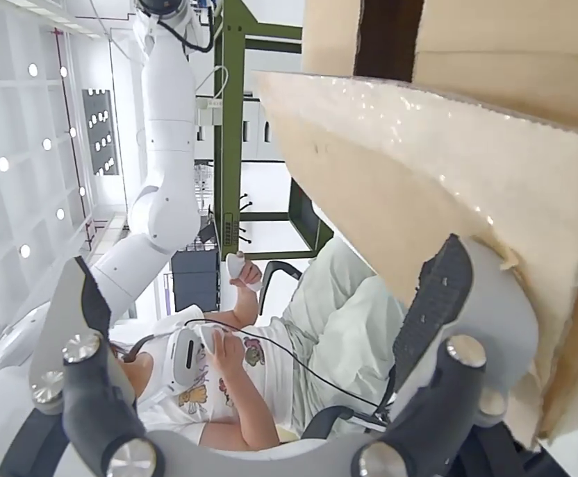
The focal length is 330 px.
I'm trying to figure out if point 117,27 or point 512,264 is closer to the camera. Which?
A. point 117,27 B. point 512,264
B
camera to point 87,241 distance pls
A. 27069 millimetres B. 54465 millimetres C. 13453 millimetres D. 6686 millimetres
D
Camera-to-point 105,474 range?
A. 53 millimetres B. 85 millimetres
A
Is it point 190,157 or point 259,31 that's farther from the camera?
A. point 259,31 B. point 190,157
A
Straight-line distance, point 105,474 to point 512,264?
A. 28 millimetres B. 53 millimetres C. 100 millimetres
C
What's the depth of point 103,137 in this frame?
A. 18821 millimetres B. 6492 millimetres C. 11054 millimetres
B
